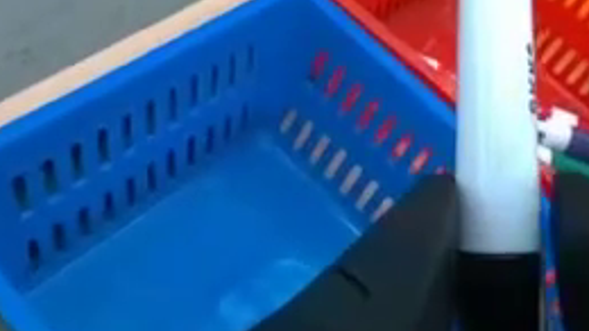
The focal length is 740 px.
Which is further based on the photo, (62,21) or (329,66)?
(62,21)

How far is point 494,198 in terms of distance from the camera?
0.328 feet

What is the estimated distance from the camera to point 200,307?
214mm

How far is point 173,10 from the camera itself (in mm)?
1348

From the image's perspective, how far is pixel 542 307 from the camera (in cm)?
9.8

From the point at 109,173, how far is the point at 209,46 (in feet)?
0.134

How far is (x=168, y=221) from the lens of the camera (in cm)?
22.5

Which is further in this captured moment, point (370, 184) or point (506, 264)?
point (370, 184)

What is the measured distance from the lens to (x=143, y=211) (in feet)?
0.733

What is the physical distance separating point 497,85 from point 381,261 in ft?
0.137

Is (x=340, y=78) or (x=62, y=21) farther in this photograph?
(x=62, y=21)

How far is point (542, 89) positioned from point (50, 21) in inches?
44.04

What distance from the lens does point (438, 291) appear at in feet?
0.243

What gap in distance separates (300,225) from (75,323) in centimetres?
6.7

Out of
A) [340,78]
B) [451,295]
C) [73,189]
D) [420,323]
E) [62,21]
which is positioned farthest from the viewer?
[62,21]

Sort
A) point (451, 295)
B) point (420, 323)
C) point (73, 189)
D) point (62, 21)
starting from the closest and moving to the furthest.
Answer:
point (420, 323), point (451, 295), point (73, 189), point (62, 21)

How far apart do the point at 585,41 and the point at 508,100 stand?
20.2cm

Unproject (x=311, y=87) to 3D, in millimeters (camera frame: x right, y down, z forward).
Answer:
(6, -24, 228)

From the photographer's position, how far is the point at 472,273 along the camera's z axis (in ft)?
0.319

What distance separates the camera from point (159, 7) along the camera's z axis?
4.417 ft

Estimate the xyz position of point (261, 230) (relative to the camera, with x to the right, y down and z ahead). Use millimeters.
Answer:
(-9, 19, 230)

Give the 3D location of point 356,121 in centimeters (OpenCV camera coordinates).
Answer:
(1.9, -1.3, 22.2)
